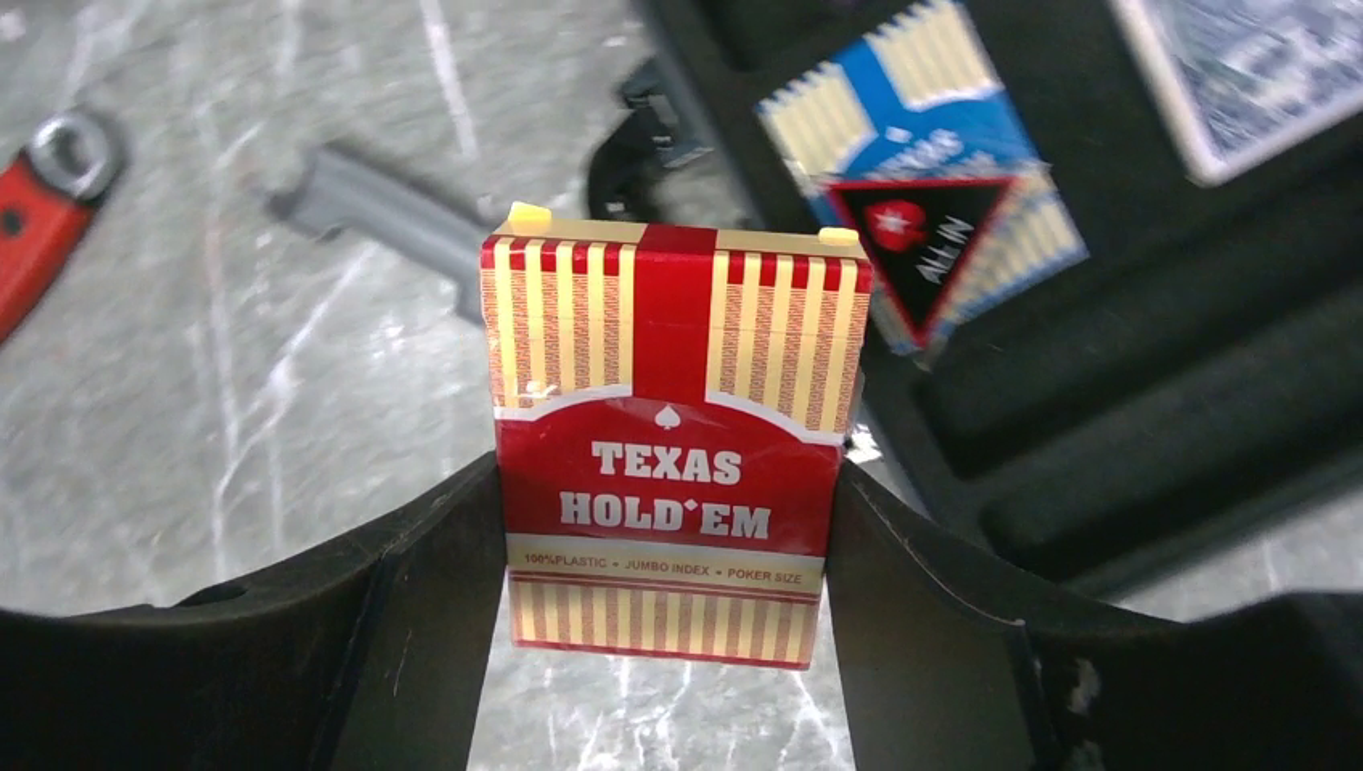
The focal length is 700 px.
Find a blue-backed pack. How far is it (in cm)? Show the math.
Location: (896, 132)
Opposite edges: (852, 45), (997, 303)
Span in pixels = √((997 − 852)² + (303 − 45)²) = 296 px
True span ≈ 9.1 cm
Distance from the camera = focal length × true span / span in pixels = 700 × 9.1 / 296 = 21.5 cm
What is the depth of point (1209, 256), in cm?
23.8
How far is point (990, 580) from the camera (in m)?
0.08
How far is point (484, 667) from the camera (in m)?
0.12
